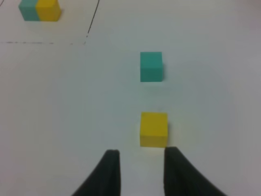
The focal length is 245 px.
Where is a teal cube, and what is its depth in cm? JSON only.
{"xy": [151, 66], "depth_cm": 41.2}
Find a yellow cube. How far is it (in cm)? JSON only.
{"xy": [153, 129], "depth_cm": 34.2}
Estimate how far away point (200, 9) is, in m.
0.564
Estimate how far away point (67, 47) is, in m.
0.500
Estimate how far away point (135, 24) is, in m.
0.538
